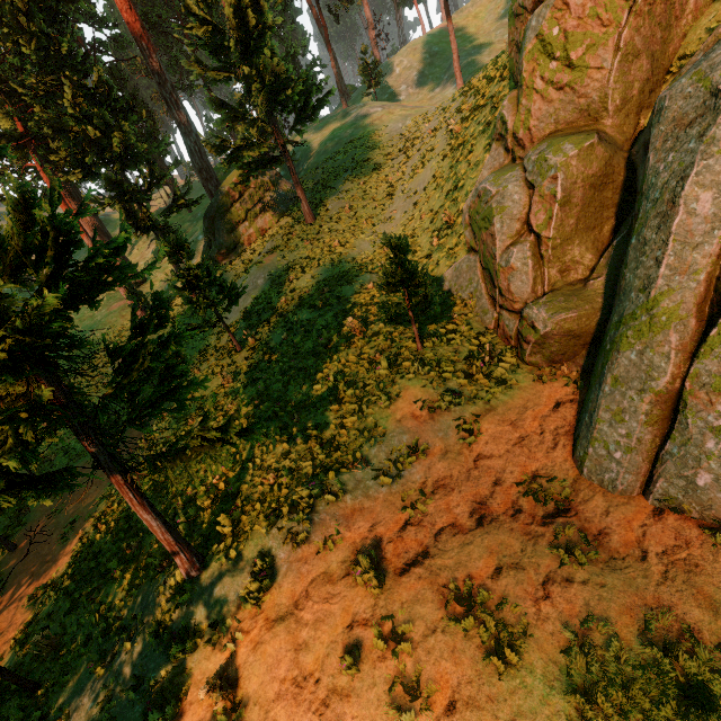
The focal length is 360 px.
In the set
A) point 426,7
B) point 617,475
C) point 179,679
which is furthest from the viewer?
point 426,7

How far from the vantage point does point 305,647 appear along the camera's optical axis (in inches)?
277

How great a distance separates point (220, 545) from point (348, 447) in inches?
162

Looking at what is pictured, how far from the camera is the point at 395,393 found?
34.2 feet

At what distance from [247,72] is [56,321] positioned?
21.7m

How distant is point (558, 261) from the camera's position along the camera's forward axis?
9.55 meters

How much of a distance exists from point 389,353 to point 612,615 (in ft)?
26.6

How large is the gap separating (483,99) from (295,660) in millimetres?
20470

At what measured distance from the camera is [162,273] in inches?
1537

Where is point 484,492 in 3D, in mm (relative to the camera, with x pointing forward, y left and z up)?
(8086, -2792, -2969)

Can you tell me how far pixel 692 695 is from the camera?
4.70m

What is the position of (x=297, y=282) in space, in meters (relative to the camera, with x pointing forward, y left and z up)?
(20.55, 3.56, 4.46)

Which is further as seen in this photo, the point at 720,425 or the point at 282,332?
the point at 282,332

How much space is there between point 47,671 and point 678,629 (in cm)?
1481

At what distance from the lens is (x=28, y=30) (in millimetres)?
20562

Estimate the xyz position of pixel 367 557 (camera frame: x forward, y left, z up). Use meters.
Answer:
(7.31, -0.15, -3.99)

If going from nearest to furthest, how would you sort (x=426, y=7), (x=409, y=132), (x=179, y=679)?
(x=179, y=679), (x=409, y=132), (x=426, y=7)

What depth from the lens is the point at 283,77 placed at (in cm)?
2023

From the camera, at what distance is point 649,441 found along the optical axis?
6605mm

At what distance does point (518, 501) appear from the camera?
7645 millimetres

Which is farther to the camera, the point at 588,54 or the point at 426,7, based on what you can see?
the point at 426,7

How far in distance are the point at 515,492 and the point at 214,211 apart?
1286 inches
